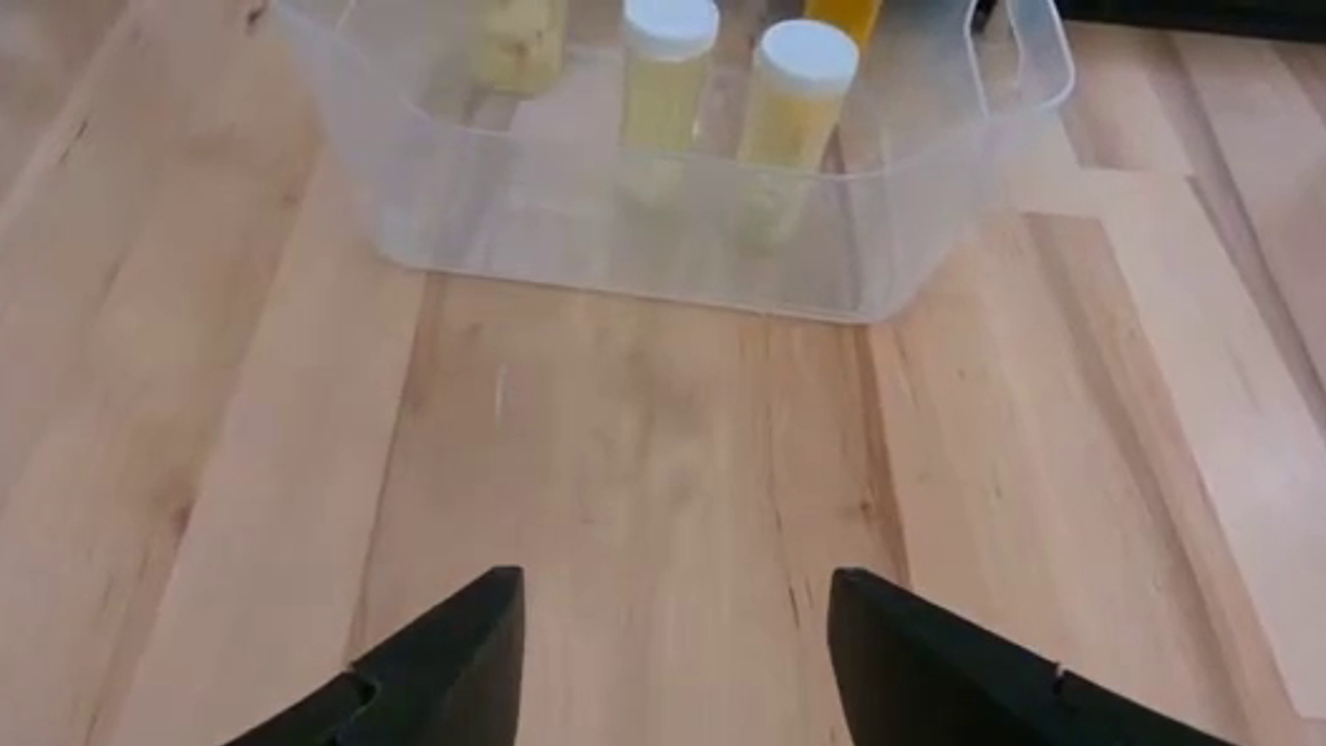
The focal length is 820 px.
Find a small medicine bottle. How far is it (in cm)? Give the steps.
Position in the image: (518, 51)
Edges: (472, 47), (563, 47)
Size in the image = 563 − 472 = 91 px
Physical size ≈ 3.4 cm
Depth = focal length × physical size / size in the image = 820 × 3.4 / 91 = 30.6 cm
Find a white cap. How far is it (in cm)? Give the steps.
Position in the image: (807, 54)
Edges: (757, 56), (858, 56)
Size in the image = 858 − 757 = 101 px
Physical size ≈ 2.7 cm
Depth = focal length × physical size / size in the image = 820 × 2.7 / 101 = 21.9 cm
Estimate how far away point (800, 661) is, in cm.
19.7
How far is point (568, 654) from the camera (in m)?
0.194
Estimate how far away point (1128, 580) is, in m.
0.215
